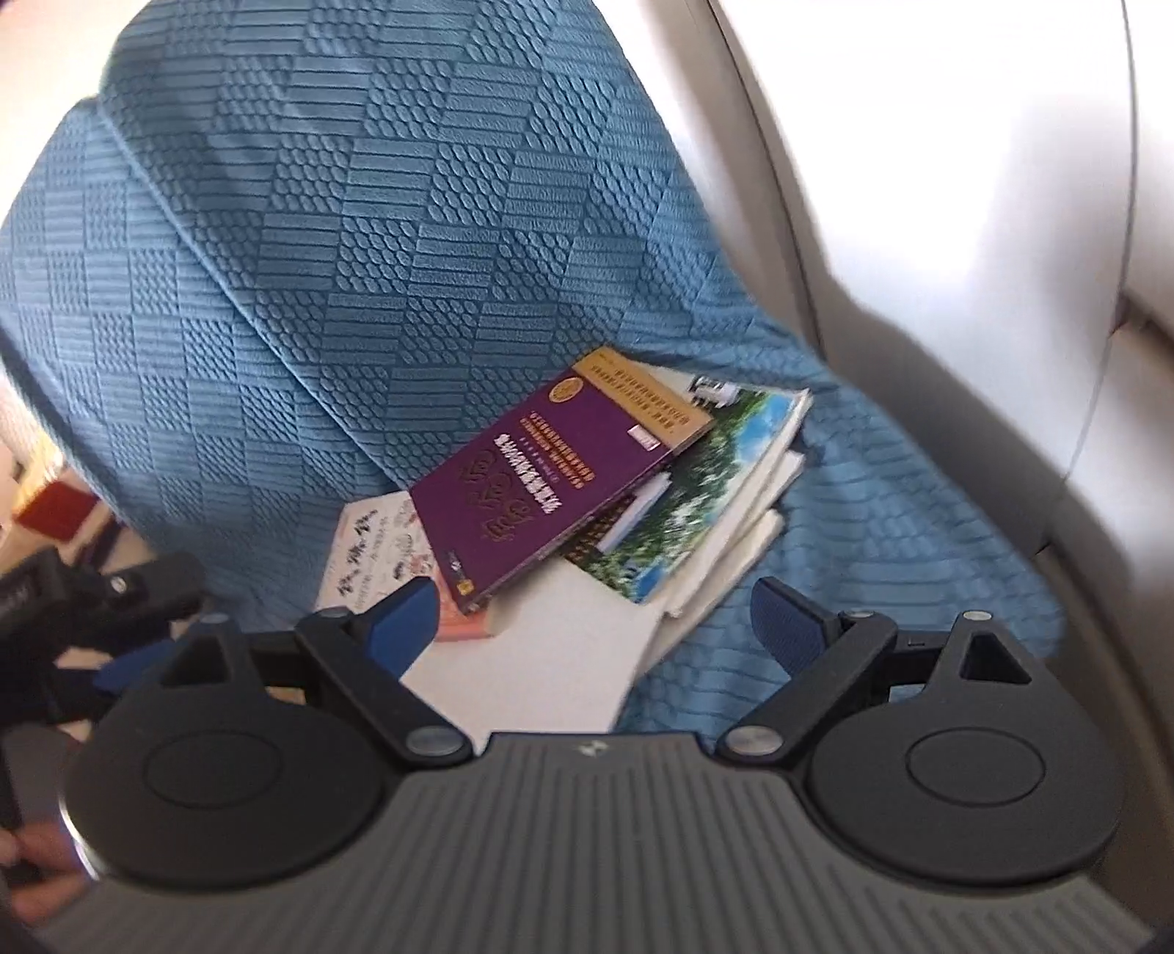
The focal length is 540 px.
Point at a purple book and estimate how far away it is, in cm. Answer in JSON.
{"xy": [605, 425], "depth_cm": 37.3}
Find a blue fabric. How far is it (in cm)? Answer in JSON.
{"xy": [315, 236], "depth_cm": 32.7}
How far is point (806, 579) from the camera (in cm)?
24.9
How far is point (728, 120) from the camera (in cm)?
37.8
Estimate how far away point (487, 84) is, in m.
0.29
